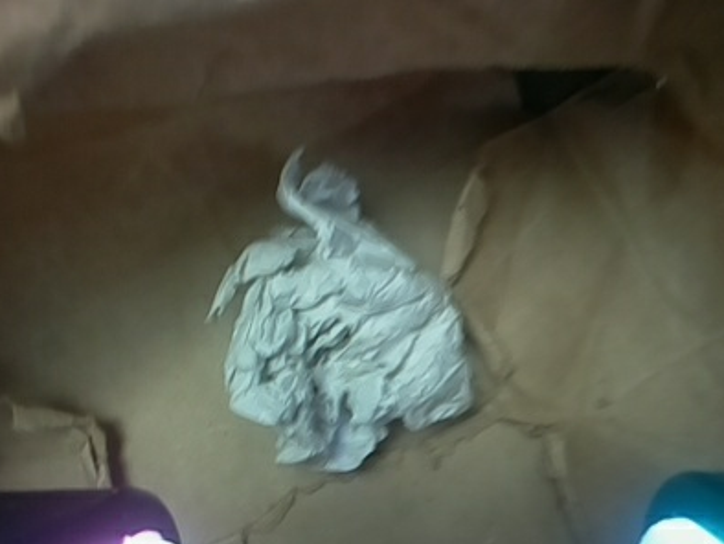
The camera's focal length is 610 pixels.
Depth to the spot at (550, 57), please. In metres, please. I'd say 0.104 metres.
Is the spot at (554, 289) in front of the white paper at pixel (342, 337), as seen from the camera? No
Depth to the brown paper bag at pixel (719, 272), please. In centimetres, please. Around 14.8 centimetres.
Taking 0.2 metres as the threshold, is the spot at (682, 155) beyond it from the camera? No
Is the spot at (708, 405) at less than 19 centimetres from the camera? Yes
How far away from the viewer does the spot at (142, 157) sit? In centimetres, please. It's 16.0 centimetres away.
